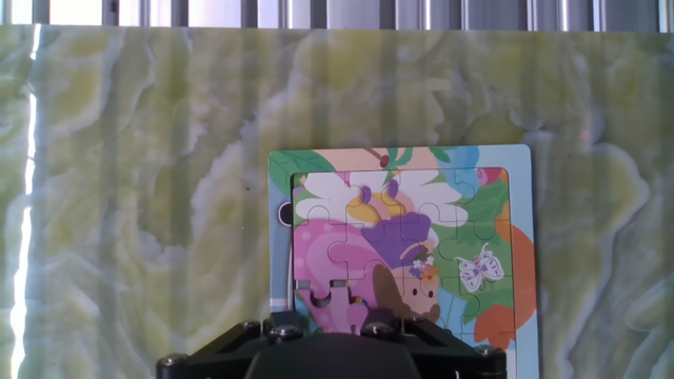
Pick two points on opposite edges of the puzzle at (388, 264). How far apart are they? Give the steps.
Actual span ≈ 14.5 cm
Endpoints: (272, 267), (533, 261)
Apparent span = √((533 - 272)² + (267 - 261)²) = 261 px
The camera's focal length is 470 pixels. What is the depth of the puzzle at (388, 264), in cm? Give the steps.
Depth = focal length × actual span / apparent span = 470 × 14.5 / 261 = 26.1 cm
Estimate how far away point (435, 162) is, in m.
0.265
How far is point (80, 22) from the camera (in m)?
0.274
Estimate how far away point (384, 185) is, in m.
0.264
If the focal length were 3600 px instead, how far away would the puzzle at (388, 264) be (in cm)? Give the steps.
Depth = focal length × actual span / apparent span = 3600 × 14.5 / 261 = 200.0 cm
